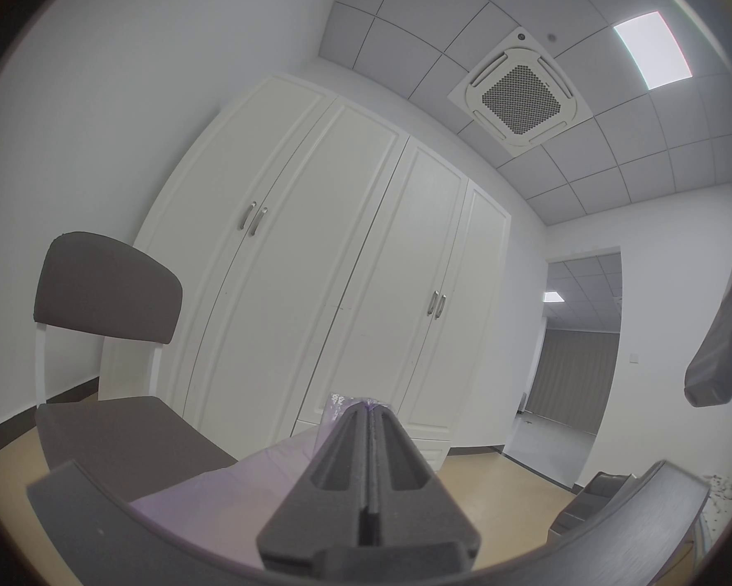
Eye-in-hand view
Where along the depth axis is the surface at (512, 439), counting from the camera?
That's 94.6in.
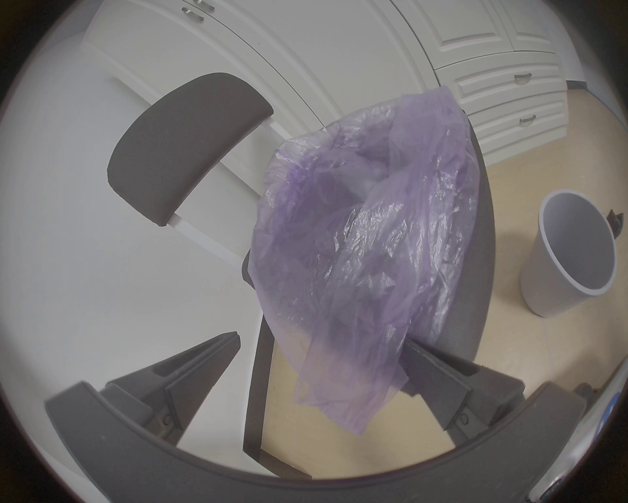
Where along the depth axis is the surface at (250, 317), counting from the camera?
That's 29.0in.
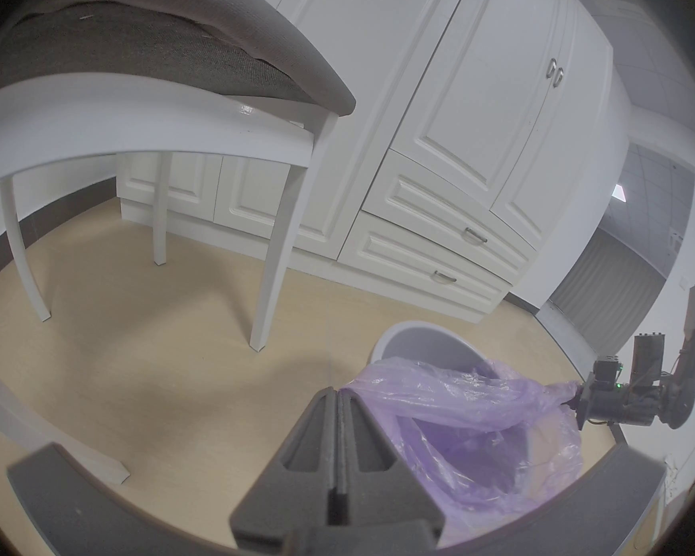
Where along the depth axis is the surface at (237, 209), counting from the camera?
That's 20.9in.
